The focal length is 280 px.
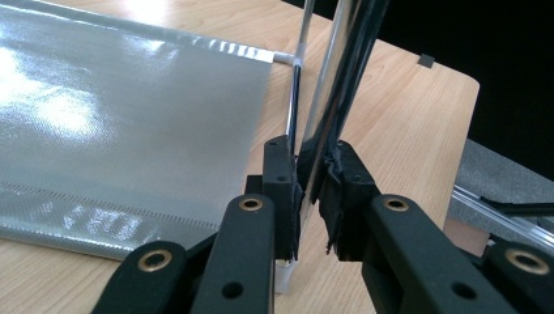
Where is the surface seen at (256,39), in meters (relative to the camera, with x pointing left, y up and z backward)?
(0.027, 0.154, -0.373)

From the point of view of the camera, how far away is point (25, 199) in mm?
153

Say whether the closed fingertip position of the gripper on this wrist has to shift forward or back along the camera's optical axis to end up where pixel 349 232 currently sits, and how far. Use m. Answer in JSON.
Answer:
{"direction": "back", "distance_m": 0.030}

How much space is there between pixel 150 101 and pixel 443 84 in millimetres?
365

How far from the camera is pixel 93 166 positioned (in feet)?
0.58

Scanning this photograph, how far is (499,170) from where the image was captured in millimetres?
1424

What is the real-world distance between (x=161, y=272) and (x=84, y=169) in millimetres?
155

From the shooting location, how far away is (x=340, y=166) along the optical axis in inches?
3.37

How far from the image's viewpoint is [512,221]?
3.886 ft

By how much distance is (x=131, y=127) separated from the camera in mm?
208

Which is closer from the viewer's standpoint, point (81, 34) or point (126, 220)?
point (126, 220)

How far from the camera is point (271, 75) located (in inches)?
12.10

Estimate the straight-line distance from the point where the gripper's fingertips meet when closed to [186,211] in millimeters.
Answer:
88

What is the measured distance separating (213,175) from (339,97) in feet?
0.43

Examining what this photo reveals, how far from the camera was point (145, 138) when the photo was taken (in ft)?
0.67

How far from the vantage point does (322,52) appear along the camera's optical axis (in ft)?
1.24

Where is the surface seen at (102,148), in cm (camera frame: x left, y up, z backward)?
(11.7, 0.6, -18.8)

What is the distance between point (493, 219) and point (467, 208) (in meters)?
0.11

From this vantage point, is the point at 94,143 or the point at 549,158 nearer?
the point at 94,143

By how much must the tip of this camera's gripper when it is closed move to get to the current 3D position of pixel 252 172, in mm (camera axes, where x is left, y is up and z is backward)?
(27, -8, -87)

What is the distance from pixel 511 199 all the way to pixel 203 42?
60.29 inches

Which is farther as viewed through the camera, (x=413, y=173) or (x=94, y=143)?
(x=413, y=173)

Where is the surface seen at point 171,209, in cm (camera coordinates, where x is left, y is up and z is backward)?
(6.1, -3.1, -16.4)

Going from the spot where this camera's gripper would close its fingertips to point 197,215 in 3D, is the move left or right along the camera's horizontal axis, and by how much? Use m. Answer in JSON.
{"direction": "left", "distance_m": 0.056}

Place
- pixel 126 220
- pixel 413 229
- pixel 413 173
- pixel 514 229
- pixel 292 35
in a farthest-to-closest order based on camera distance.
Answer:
pixel 514 229
pixel 292 35
pixel 413 173
pixel 126 220
pixel 413 229

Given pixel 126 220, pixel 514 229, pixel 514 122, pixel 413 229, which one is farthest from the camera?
pixel 514 229

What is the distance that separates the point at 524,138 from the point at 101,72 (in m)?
1.31
